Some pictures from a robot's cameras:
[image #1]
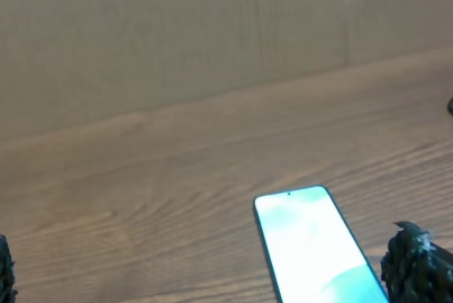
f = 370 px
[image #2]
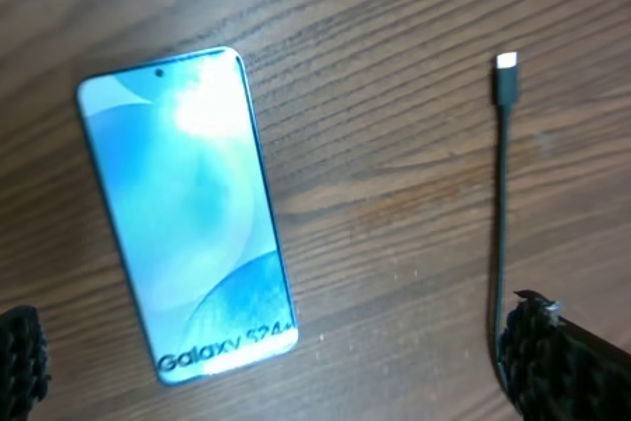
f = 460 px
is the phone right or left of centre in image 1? right
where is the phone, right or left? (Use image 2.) left
